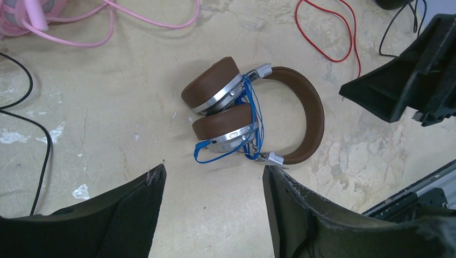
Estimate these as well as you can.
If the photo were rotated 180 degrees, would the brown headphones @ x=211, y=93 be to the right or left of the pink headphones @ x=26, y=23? Left
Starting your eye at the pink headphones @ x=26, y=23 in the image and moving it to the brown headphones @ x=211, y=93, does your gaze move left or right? Right
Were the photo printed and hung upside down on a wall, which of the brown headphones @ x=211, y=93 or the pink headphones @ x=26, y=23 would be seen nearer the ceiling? The brown headphones
